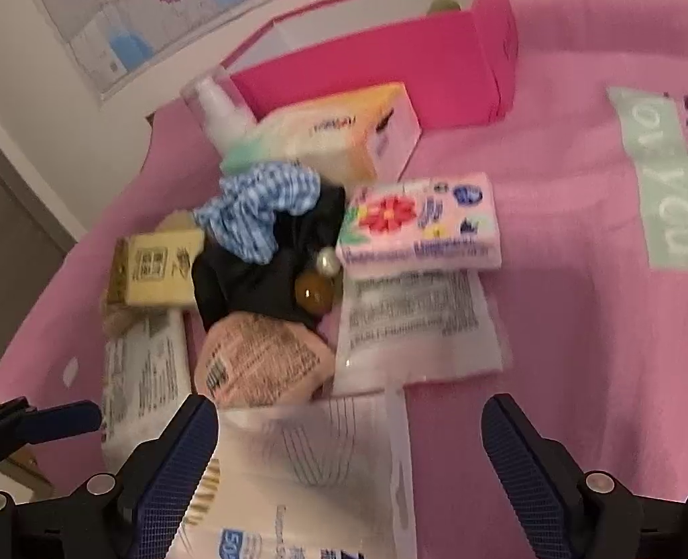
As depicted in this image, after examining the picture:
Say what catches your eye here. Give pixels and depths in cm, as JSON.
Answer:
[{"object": "white pump bottle", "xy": [221, 107], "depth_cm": 31.1}, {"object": "yellow tissue pack", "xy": [157, 268], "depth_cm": 25.9}, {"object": "black cloth", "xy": [261, 281], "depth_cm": 21.4}, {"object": "pink sachet", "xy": [261, 355], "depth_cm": 20.1}, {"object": "open pink box", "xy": [402, 53], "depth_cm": 26.0}, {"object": "pastel tissue box", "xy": [342, 133], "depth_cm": 24.2}]

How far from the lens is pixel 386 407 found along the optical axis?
15.6 centimetres

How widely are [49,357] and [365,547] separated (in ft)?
1.267

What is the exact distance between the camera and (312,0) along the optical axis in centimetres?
43.7

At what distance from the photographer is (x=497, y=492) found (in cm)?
12.5

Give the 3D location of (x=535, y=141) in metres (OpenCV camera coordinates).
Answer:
(0.126, -0.092, 0.243)

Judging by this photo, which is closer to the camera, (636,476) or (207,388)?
(636,476)

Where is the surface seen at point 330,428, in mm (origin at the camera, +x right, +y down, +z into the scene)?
(-6, 60, 160)

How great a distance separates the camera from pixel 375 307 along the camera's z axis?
19.5 cm

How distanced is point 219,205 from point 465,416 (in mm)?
172

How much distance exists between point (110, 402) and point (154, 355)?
46 mm

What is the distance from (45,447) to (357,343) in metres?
0.273

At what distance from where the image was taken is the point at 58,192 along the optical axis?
122.3 centimetres

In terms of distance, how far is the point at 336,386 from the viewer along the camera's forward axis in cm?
17.9

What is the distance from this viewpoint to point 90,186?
3.531 ft

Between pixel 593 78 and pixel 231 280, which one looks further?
pixel 593 78

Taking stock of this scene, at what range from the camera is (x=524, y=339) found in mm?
160

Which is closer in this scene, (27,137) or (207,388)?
(207,388)
